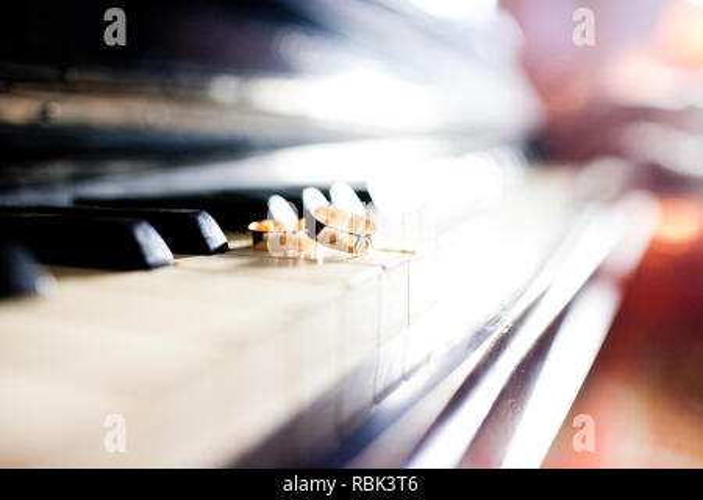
Input: The pair of wedding rings is how far from the camera?
Output: 28.1cm
Input: Whats the length of the pair of wedding rings
Output: 3.8cm
Input: How long is it, the wedding ring at (341, 230)?
Output: 2.0cm
Input: Let me know the depth of the wedding ring at (341, 230).
Output: 27.2cm
